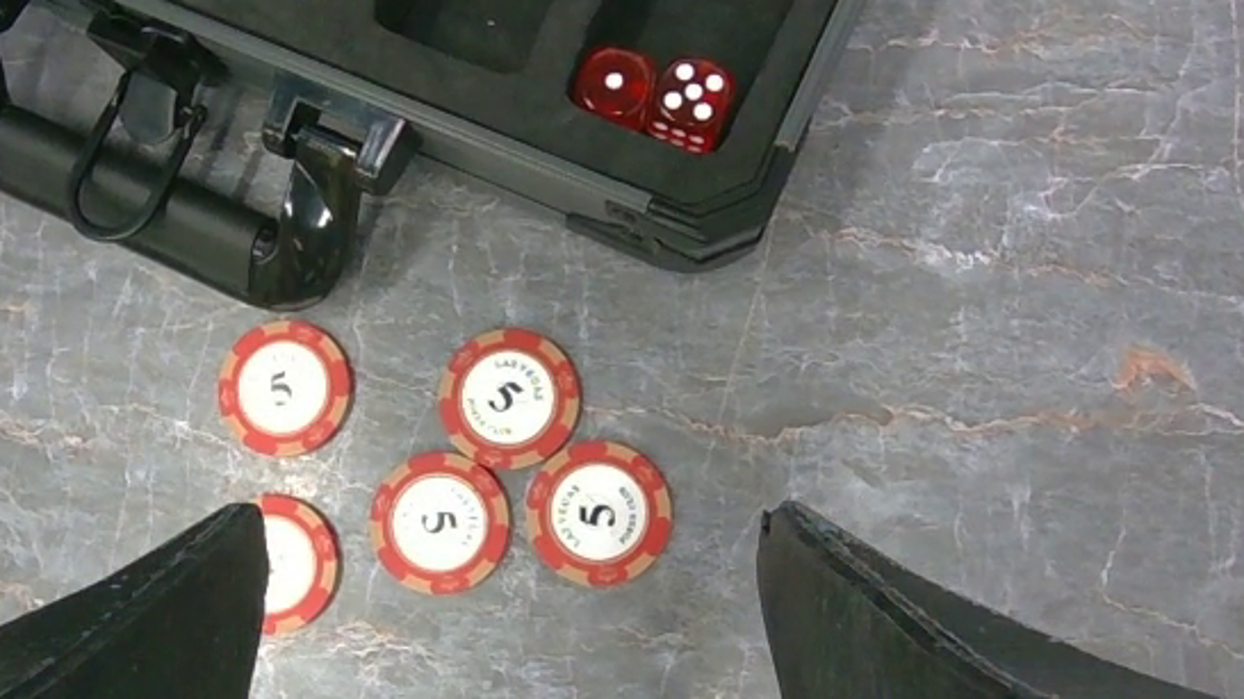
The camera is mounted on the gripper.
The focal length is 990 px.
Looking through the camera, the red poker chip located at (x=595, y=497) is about 27 cm away.
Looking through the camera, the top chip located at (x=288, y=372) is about 29 cm away.
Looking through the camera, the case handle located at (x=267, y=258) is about 27 cm away.
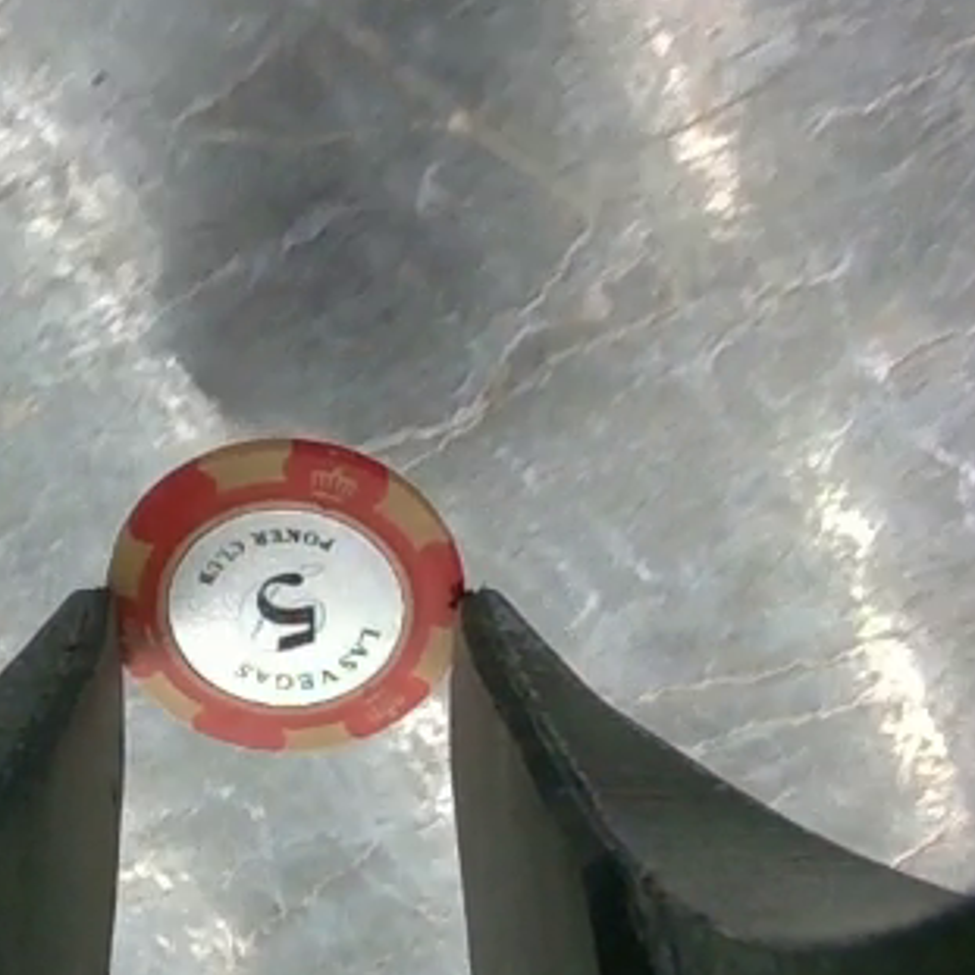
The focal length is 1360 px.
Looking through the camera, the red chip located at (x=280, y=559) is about 14 cm away.
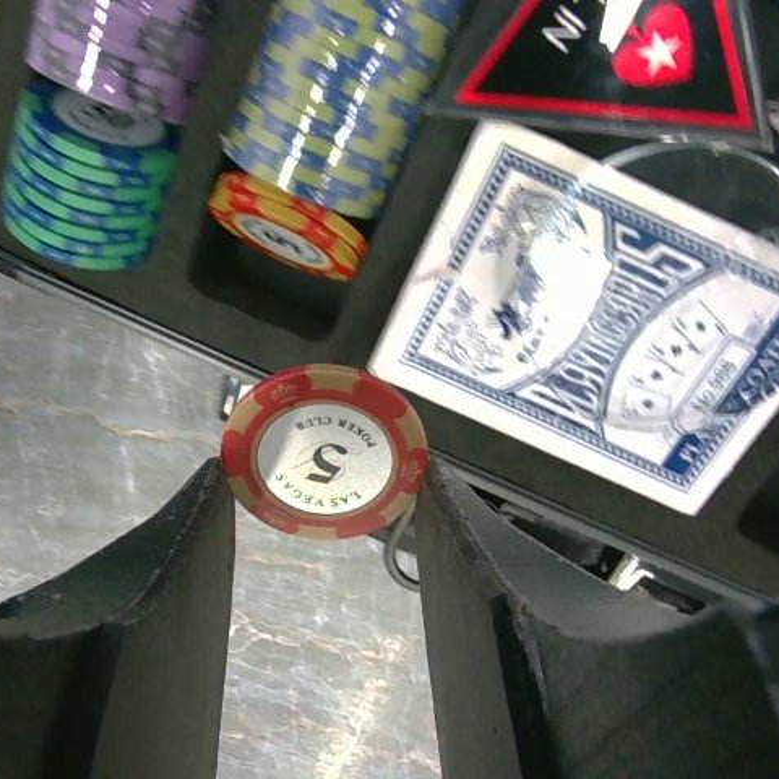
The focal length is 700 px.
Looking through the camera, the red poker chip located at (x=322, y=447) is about 13 cm away.
